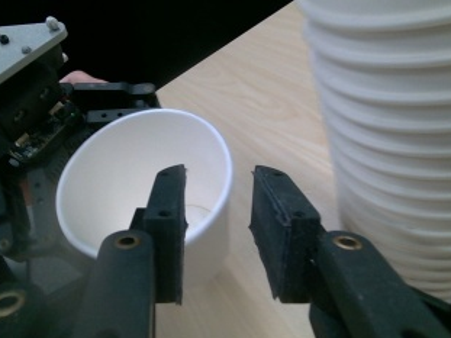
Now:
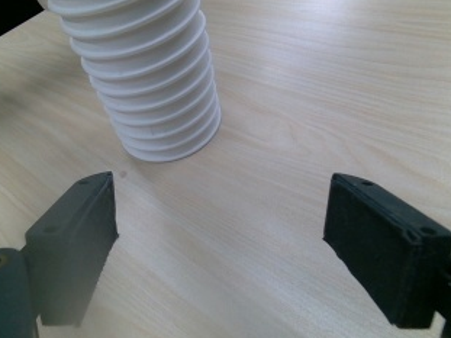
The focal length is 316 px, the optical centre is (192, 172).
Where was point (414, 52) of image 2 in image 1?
out of view
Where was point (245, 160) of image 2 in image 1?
out of view
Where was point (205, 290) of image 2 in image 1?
out of view
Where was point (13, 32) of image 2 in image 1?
[205, 65]
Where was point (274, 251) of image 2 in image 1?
out of view
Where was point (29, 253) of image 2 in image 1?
on the gripper
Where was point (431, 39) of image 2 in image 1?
out of view
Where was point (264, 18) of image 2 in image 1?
out of view
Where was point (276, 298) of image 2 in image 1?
out of view
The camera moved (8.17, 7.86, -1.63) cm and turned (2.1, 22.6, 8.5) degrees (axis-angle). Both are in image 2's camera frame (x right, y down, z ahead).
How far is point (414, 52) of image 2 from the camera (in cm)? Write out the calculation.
Same point in image 1: out of view, so can't triangulate
Depth: about 26.2 cm
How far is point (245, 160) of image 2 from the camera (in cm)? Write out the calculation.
Same point in image 1: out of view, so can't triangulate
Depth: about 22.7 cm
